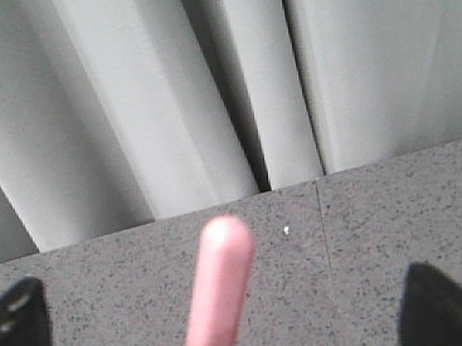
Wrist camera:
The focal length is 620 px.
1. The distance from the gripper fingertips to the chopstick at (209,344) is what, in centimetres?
It's 1.7 centimetres.
